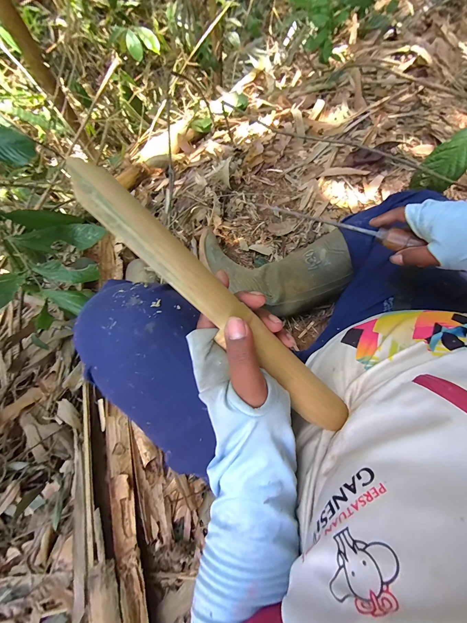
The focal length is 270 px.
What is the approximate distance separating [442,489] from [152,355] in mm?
216

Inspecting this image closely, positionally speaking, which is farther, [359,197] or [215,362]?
[359,197]

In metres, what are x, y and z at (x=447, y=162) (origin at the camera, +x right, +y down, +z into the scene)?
(0.482, -0.333, 0.598)

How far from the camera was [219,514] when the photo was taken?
25.1 centimetres

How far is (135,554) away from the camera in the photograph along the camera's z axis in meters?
0.50

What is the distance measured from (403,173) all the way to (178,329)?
80.6 centimetres

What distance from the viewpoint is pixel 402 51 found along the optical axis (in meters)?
0.93

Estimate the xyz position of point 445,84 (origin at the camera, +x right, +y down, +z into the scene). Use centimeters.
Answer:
(70.1, -74.9, 88.0)

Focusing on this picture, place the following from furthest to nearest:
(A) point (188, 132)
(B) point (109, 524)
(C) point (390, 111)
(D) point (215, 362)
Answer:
(A) point (188, 132) → (C) point (390, 111) → (B) point (109, 524) → (D) point (215, 362)

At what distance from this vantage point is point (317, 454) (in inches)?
9.93

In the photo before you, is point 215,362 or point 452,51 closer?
point 215,362

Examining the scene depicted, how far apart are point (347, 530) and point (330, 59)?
1.46 meters

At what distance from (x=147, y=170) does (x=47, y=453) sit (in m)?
0.98

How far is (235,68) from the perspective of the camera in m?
1.98

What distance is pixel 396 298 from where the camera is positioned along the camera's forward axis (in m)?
0.43

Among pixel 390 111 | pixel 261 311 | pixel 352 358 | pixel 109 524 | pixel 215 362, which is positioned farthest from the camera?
pixel 390 111

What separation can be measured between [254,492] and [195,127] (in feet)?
4.09

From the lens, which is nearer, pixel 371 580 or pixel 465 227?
pixel 371 580

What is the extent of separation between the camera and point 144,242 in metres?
0.19

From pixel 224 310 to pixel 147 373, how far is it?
9.2 centimetres

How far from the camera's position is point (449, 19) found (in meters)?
1.14

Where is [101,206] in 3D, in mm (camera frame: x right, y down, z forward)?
(-89, -71, 180)

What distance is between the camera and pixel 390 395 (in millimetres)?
216
